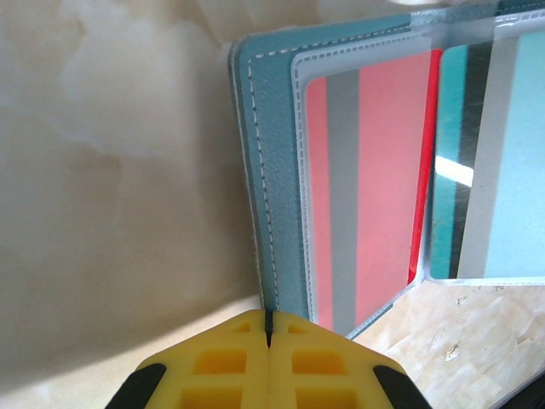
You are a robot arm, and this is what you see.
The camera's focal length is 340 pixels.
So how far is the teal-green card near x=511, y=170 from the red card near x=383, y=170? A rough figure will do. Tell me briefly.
44 mm

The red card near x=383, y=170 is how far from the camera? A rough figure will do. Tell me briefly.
94 mm.

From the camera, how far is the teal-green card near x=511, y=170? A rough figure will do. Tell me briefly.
Roughly 103 mm.

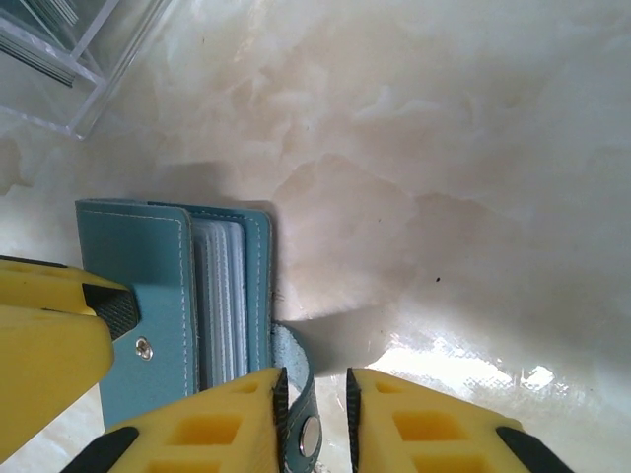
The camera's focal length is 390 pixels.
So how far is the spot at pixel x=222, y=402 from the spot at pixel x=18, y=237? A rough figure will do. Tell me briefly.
196 mm

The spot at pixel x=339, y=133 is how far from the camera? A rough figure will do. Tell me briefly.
116 mm.

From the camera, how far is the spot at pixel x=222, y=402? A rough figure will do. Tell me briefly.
Roughly 73 mm.

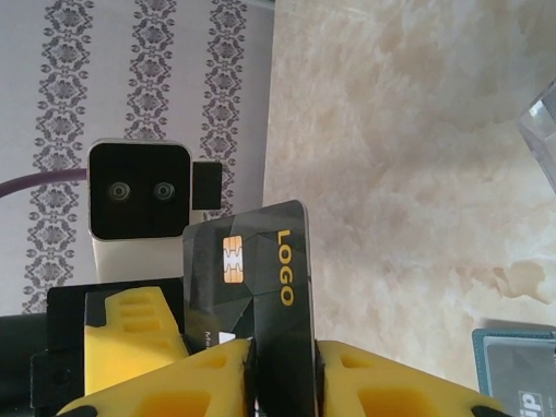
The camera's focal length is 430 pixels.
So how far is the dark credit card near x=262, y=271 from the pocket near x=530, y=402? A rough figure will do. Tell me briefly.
262 mm

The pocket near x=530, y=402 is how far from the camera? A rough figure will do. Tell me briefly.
269 mm.

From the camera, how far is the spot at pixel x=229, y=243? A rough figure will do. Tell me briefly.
Roughly 108 mm.

